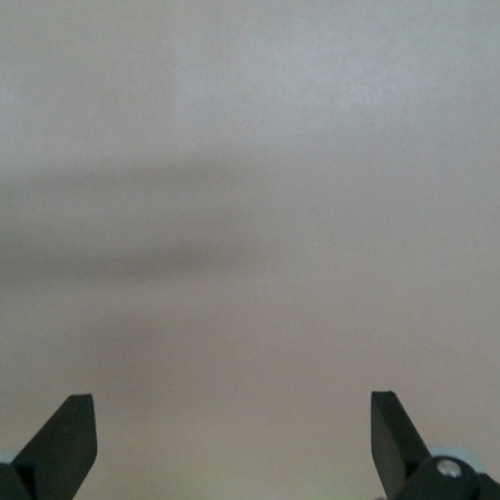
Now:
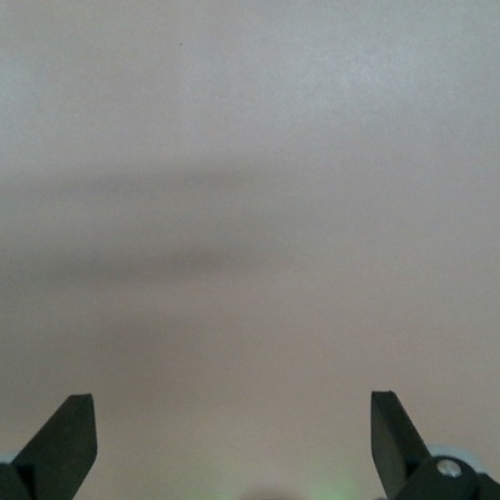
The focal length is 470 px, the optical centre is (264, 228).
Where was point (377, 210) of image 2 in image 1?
[378, 216]
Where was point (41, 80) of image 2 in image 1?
[28, 97]
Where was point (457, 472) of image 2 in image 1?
on the gripper
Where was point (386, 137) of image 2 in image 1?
[386, 143]
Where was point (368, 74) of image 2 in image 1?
[366, 79]
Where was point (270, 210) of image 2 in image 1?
[270, 221]
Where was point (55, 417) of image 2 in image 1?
on the gripper
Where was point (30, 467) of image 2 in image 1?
on the gripper
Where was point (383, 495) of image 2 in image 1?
on the gripper
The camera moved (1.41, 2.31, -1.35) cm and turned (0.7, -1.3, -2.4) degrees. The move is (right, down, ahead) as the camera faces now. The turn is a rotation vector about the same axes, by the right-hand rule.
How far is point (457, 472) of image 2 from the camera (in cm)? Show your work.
In image 1: it moves with the camera, so can't triangulate
Depth ~ 10.1 cm
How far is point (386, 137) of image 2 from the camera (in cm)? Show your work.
In image 1: (386, 143)
Lens distortion: small
Without the rotation = (386, 143) rotated by (-0.7, 1.3, 2.4) degrees = (401, 154)
Disparity in y = 154 - 137 = 17 px
Pixels from centre = 154 - 228 = -74 px
Depth = (focal length * move down - pixels from centre * move ahead) / disparity = (470 * 2.31 - (-74) * (-1.35)) / 17 = (1085.7 - 99.9) / 17 = 985.8 / 17 = 58.0 cm
